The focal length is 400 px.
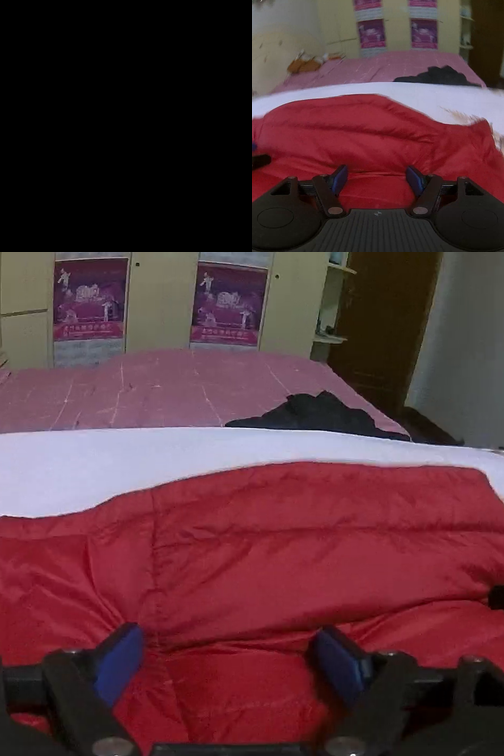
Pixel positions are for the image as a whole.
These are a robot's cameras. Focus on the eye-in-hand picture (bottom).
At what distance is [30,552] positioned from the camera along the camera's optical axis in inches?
5.50

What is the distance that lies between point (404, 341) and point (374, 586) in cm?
319.0

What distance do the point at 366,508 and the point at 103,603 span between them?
0.129 metres

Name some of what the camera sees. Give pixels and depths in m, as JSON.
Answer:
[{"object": "pink bed", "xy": [160, 388], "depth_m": 1.203}, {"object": "black garment", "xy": [320, 415], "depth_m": 0.941}, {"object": "red padded jacket", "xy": [293, 543], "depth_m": 0.159}, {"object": "wardrobe", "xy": [160, 262], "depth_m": 1.751}, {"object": "white sheet", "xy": [28, 468], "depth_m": 0.248}]

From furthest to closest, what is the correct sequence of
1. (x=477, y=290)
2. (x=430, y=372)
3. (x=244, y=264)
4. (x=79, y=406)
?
(x=430, y=372) > (x=477, y=290) > (x=244, y=264) > (x=79, y=406)

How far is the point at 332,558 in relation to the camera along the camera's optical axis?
0.518 feet

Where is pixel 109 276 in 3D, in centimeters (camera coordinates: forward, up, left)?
(172.2, 120.5, 71.8)

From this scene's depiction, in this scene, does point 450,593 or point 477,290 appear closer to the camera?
point 450,593

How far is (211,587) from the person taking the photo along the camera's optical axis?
14.0cm

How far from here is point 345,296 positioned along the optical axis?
8.163 ft

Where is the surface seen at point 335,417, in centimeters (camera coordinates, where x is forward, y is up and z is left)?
(96.2, 21.8, -21.1)

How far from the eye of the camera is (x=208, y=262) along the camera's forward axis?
1813 millimetres

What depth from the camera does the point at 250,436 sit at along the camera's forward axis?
1.110ft

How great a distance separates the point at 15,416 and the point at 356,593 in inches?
46.58

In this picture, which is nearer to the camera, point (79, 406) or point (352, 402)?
point (79, 406)

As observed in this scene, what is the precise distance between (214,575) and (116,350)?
214.9cm

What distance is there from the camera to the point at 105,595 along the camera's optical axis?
0.437 feet

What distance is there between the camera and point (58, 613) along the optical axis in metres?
0.125
